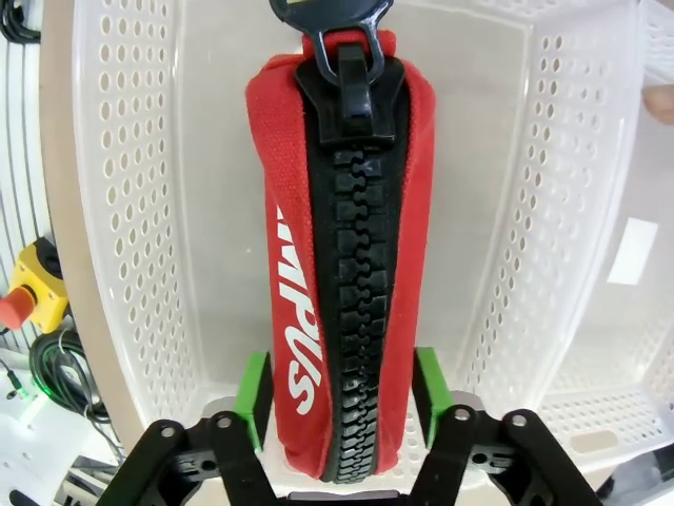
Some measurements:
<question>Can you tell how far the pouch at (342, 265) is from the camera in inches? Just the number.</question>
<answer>4.2</answer>
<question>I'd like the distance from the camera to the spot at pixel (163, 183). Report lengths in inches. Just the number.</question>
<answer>7.3</answer>
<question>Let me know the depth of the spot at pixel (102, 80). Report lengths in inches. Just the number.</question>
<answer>4.7</answer>
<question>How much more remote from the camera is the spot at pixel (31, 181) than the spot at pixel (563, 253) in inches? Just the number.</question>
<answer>6.6</answer>
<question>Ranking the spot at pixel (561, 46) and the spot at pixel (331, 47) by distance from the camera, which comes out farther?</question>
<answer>spot at pixel (561, 46)</answer>
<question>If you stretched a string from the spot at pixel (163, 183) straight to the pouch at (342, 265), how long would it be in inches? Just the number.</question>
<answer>5.0</answer>
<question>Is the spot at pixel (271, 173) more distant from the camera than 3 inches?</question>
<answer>Yes.</answer>
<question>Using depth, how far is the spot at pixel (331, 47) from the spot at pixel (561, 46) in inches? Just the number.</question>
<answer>4.8</answer>
